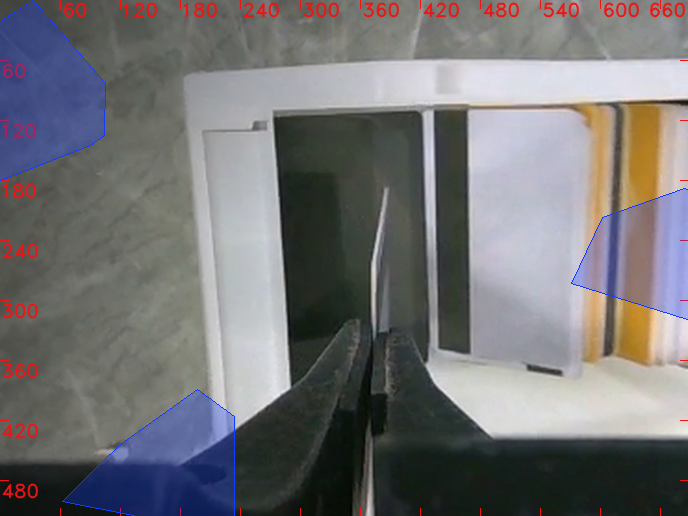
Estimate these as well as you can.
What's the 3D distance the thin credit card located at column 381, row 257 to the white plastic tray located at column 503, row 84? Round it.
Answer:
That's roughly 10 cm.
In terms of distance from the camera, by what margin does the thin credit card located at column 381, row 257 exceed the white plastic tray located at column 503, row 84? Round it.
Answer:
It's 8 cm farther away.
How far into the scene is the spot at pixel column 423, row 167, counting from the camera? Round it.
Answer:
About 25 cm from the camera.
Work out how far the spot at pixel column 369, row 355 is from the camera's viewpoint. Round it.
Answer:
That's 13 cm.
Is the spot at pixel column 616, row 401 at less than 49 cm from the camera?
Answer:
yes
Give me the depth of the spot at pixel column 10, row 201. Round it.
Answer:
Estimated at 22 cm.
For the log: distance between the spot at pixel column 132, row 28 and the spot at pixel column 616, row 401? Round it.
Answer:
About 19 cm.
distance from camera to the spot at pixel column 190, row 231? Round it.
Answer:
Roughly 24 cm from the viewpoint.
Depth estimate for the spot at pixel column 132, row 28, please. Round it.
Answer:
About 22 cm.
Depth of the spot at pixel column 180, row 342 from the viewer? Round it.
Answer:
25 cm from the camera.
